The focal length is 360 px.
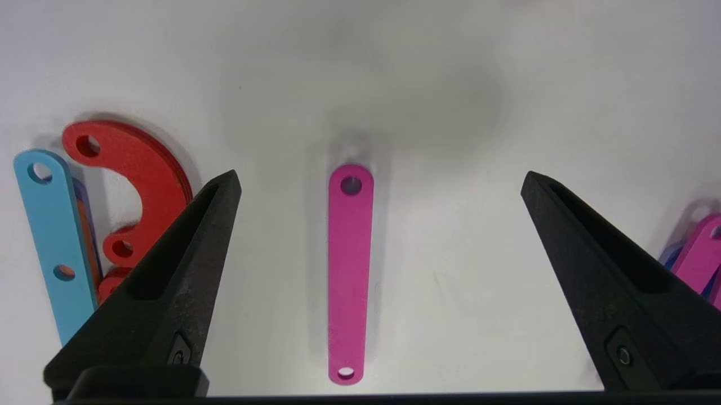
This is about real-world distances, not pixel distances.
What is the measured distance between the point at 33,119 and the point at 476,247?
0.215 meters

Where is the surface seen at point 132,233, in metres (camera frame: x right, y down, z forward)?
(-0.106, 0.016, 0.170)

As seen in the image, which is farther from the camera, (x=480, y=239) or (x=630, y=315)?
(x=480, y=239)

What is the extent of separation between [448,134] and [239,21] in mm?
101

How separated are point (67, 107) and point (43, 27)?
0.102 ft

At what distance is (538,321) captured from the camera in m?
0.210

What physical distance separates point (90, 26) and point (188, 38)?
38mm

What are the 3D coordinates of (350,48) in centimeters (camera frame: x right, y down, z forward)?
(-0.3, -6.3, 15.1)

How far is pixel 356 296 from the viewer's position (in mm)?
184

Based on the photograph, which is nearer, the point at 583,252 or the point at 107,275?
the point at 583,252

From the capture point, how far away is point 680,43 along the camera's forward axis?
156 mm

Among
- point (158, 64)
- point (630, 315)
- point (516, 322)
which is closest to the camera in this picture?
point (630, 315)

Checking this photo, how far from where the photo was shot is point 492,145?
16.9 cm

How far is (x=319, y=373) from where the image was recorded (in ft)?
0.718

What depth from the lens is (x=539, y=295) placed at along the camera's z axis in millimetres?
203

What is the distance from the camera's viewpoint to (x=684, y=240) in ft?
0.631

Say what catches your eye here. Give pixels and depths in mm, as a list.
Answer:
- single pink strip [349,275]: 179 mm

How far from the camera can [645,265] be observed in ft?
0.264
